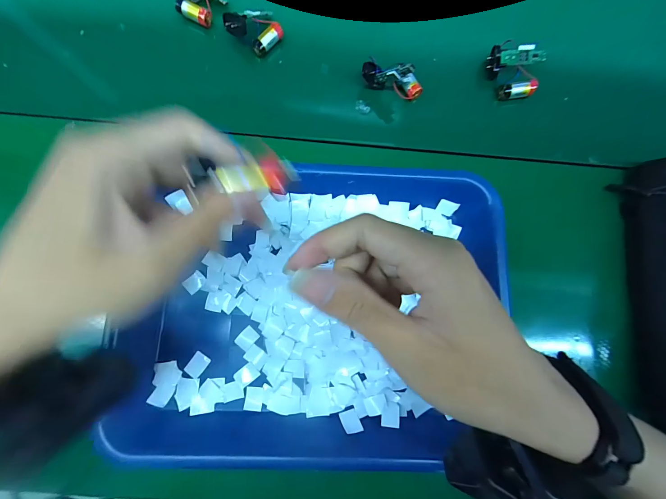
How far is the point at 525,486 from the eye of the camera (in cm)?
14.5

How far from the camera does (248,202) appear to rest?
0.144m

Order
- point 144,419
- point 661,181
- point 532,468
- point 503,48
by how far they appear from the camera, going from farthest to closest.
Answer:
point 503,48 > point 661,181 > point 144,419 > point 532,468

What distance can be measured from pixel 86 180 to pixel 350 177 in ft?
0.649

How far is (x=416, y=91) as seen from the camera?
315 mm

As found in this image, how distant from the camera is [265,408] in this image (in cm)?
26.0

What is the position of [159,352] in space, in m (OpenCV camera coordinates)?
(-0.156, 0.093, 0.265)

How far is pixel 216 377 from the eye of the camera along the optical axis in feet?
0.865

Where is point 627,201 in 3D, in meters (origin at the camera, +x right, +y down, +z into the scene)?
(0.307, -0.050, 0.308)

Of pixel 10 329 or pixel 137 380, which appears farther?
pixel 137 380

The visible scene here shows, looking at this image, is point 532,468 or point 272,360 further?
point 272,360

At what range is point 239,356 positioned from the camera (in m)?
0.267

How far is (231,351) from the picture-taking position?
269mm

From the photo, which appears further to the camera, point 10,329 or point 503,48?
point 503,48

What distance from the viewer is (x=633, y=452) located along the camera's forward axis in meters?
0.138

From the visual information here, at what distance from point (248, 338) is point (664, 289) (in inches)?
15.03

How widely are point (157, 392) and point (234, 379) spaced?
0.216ft

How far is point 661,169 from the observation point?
0.295m

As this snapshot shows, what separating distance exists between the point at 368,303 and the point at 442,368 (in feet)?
0.136

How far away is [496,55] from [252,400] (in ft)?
1.409

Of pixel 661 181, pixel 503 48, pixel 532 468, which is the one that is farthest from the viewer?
pixel 503 48

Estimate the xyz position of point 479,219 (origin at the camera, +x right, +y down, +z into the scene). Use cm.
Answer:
(14.0, -2.9, 28.2)

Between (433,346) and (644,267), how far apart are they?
311 mm
